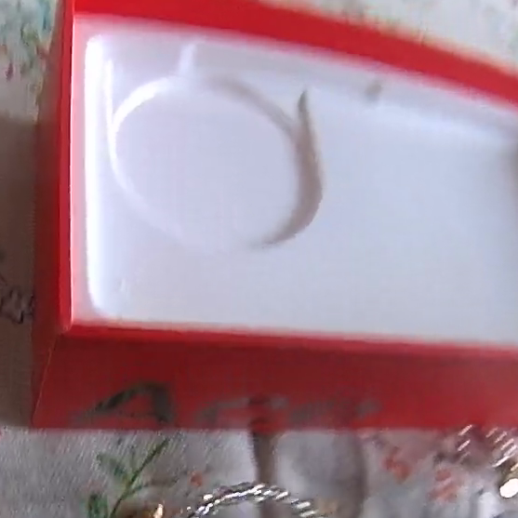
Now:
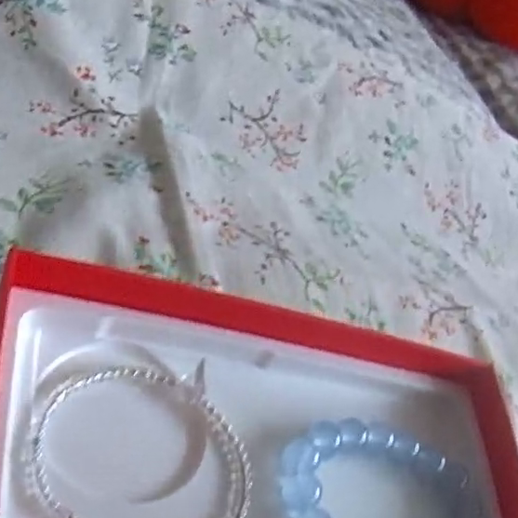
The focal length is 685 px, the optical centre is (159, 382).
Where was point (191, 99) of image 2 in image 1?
out of view
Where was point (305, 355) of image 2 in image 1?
[419, 88]
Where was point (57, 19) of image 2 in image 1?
out of view
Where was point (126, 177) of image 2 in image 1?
out of view
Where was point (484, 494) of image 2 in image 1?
out of view
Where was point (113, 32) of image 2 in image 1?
out of view
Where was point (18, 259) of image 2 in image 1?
out of view
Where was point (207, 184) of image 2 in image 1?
out of view
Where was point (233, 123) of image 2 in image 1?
out of view
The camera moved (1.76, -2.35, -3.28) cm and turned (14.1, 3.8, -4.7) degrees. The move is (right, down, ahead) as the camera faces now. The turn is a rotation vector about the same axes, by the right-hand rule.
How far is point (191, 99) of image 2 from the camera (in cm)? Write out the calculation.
Match in image 1: out of view, so can't triangulate
Estimated depth ≈ 37.4 cm
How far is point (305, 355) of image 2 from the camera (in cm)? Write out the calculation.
Match in image 1: (419, 88)
Lens distortion: too large to triangulate
Estimated depth ≈ 22.1 cm
